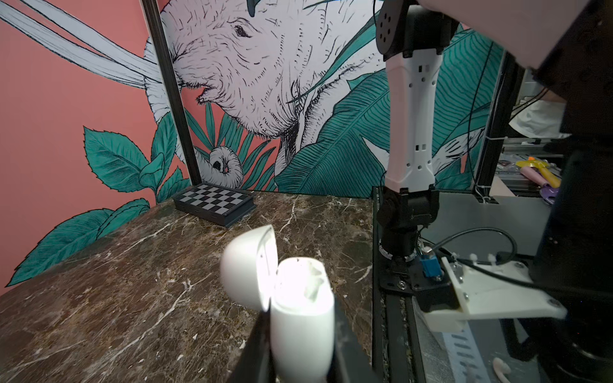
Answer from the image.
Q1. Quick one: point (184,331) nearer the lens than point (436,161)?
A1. yes

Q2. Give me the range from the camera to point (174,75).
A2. I'd say 31.2 inches.

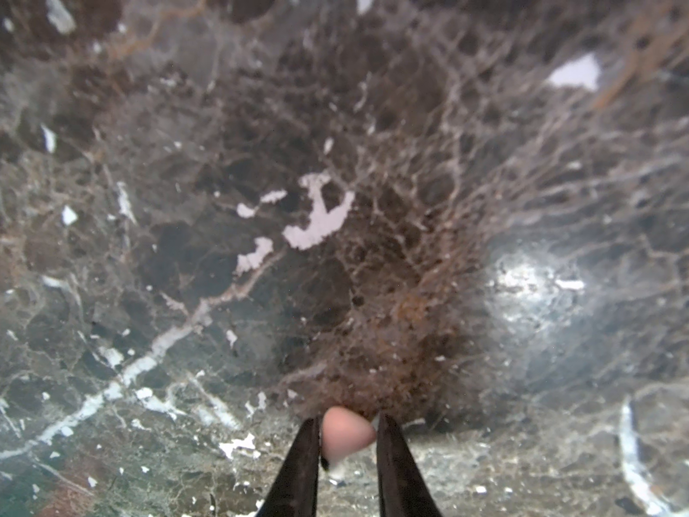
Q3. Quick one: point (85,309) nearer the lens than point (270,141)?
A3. no

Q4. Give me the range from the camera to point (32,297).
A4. I'd say 4.2 inches.

